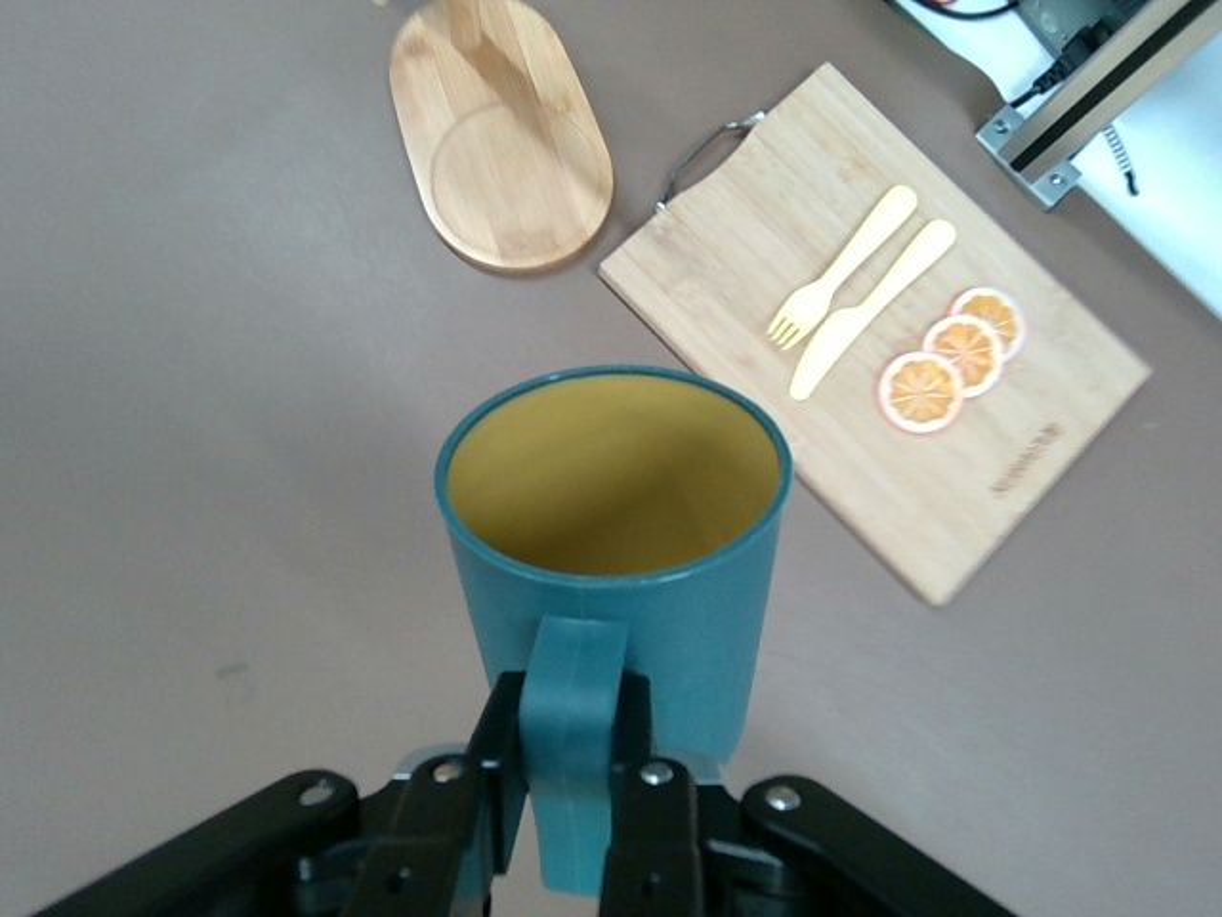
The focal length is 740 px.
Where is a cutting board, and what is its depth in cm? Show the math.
Location: (707, 272)
Endpoints: (718, 167), (1043, 493)
Apparent span = sqrt((1043 - 718)^2 + (493 - 167)^2) = 460 px
Actual span: about 32.5 cm
Depth = focal length * actual span / apparent span = 740 * 32.5 / 460 = 52.3 cm
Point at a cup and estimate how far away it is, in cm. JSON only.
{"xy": [613, 495], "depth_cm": 22.2}
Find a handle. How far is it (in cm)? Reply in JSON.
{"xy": [898, 205], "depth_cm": 52.7}
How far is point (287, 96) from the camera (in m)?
0.530
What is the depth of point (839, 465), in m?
0.506
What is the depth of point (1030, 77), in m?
0.581
